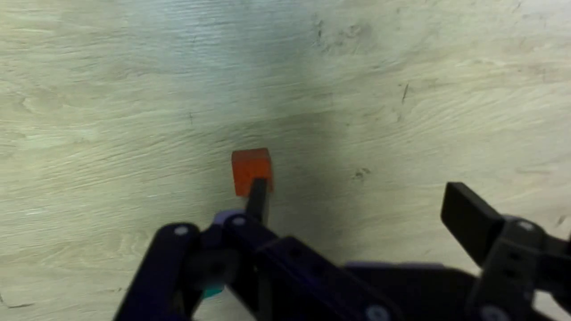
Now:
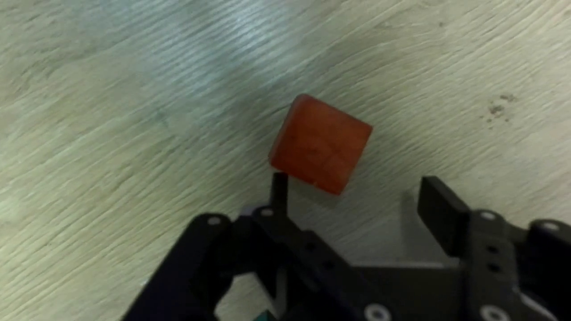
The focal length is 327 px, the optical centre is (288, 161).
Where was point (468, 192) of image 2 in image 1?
[330, 209]
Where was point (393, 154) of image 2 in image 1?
[301, 177]
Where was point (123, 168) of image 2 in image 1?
[161, 136]
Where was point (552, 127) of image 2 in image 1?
[382, 192]
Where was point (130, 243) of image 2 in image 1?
[149, 174]
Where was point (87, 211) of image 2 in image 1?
[133, 150]
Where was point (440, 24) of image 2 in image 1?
[347, 124]
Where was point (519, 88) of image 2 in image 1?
[373, 168]
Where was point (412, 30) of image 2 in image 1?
[333, 122]
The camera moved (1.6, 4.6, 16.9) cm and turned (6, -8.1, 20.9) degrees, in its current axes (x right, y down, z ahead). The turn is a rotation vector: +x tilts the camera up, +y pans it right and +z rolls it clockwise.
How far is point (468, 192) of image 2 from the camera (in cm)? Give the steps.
In image 1: (330, 209)
Lens distortion: small
Corrected for the turn = (330, 209) rotated by (-6, 8.1, -20.9) degrees = (400, 218)
Parallax in x = 400 − 468 = -68 px
Pixels from centre = 400 − 288 = 112 px
Depth = (focal length × move right − pixels from centre × move ahead) ÷ parallax = (327 × 1.6 − 112 × 16.9) ÷ (-68) = (523.2 − 1892.8) ÷ (-68) = -1369.6 ÷ (-68) = 20.1 cm
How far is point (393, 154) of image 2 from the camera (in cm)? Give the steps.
In image 1: (301, 177)
Lens distortion: small
Corrected for the turn = (301, 177) rotated by (-6, 8.1, -20.9) degrees = (359, 197)
Parallax in y = 197 − 154 = 43 px
Pixels from centre = 197 − 161 = 36 px
Depth = (focal length × move down − pixels from centre × move ahead) ÷ parallax = (327 × 4.6 − 36 × 16.9) ÷ 43 = (1504.2 − 608.4) ÷ 43 = 895.8 ÷ 43 = 20.8 cm
